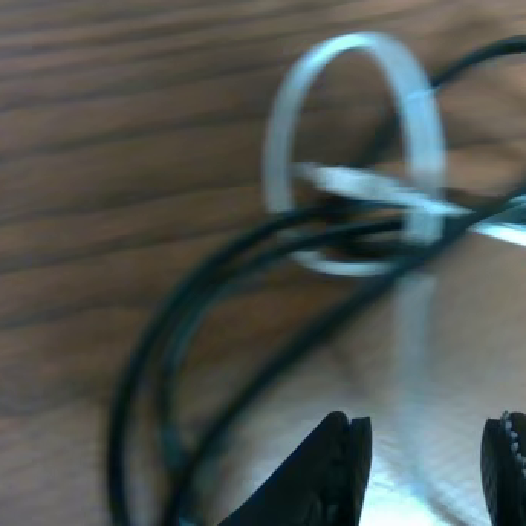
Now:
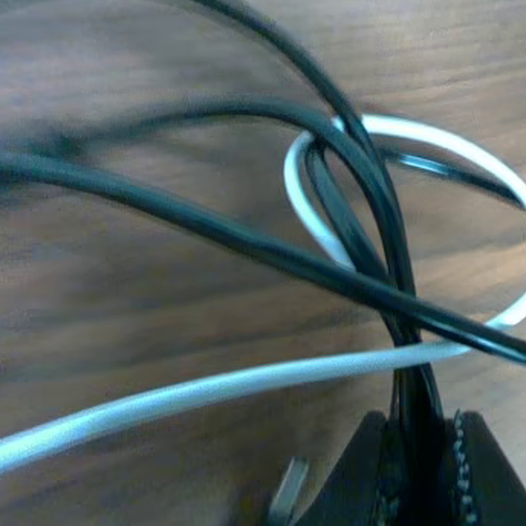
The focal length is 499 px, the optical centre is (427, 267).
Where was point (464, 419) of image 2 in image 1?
on the gripper
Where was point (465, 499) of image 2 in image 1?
on the gripper
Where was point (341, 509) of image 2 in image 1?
on the gripper
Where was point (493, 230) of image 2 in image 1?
out of view
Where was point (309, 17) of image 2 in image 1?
out of view
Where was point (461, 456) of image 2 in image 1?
on the gripper
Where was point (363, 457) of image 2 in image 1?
on the gripper
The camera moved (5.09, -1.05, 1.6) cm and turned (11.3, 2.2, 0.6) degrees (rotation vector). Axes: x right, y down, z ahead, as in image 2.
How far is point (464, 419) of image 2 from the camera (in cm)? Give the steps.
In image 1: it moves with the camera, so can't triangulate
Depth ≈ 8.8 cm
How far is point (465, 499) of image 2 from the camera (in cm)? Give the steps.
In image 1: it moves with the camera, so can't triangulate
Depth ≈ 6.8 cm
